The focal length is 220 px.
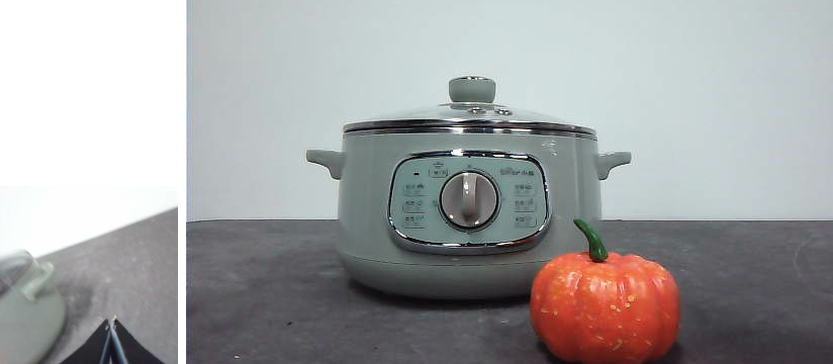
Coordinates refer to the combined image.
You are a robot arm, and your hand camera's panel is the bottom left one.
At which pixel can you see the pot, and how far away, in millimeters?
(16,322), 318 millimeters

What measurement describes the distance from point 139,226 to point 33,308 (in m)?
0.494

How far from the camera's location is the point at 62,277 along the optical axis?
63.1 cm

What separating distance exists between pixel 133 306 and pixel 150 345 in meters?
0.095

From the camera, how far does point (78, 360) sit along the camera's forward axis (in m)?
0.082

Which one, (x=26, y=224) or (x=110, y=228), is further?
(x=26, y=224)

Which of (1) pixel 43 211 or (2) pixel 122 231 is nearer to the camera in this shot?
(2) pixel 122 231

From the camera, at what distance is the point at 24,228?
0.858 meters

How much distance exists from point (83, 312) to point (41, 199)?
0.504 meters

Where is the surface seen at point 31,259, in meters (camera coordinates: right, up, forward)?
(-0.099, 0.027, 0.392)

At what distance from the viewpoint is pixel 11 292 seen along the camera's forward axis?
12.51 inches

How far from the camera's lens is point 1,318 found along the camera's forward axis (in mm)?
305

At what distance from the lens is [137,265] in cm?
50.0

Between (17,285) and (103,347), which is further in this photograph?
(17,285)

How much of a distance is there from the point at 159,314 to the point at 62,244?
1.976 ft

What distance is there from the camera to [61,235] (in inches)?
33.40

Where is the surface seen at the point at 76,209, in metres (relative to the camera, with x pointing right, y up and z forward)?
(-0.041, 0.227, 0.778)

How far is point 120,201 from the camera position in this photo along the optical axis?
732mm
